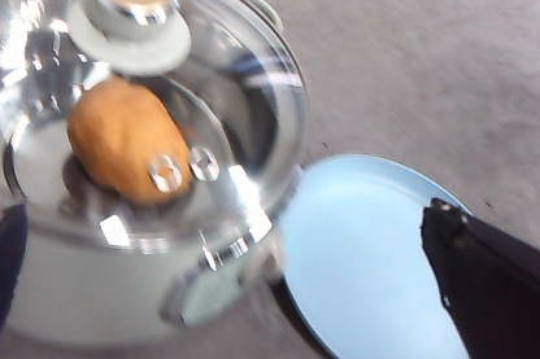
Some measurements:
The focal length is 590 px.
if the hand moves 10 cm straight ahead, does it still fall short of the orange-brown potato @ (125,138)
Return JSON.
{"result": true}
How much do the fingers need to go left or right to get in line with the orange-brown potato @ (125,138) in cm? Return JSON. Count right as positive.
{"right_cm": -6.3}
